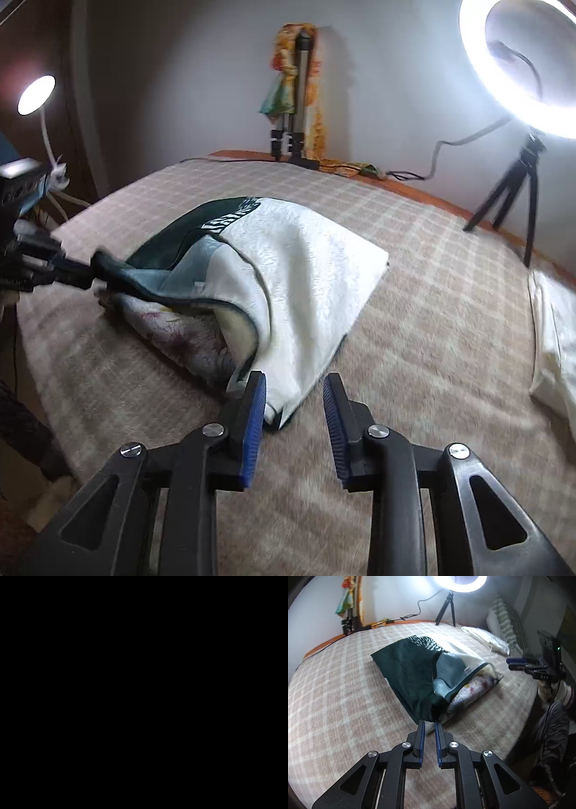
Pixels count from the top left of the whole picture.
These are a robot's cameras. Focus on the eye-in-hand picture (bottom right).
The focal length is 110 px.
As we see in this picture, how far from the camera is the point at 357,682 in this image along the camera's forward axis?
0.188 m

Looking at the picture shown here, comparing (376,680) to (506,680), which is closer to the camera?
(376,680)

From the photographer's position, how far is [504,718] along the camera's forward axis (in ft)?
0.654

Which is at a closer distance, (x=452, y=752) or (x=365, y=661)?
(x=452, y=752)

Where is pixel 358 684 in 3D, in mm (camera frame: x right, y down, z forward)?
(-140, -20, 185)

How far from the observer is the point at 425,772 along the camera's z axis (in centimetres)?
12.6

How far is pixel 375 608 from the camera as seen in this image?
33.2cm

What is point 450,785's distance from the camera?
0.118 m

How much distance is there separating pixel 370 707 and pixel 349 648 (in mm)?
232

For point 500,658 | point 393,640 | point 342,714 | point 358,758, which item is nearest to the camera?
point 358,758

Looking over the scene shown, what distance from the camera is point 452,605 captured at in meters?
0.409

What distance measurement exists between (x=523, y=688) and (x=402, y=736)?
0.428m

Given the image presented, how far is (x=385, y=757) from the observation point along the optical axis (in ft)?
0.216

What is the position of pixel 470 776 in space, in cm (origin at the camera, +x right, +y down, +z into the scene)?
(2.2, 4.4, 4.5)

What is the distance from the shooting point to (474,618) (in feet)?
2.033

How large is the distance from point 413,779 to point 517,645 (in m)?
0.931

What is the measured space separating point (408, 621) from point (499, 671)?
441 mm

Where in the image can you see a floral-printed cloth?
[470, 690]
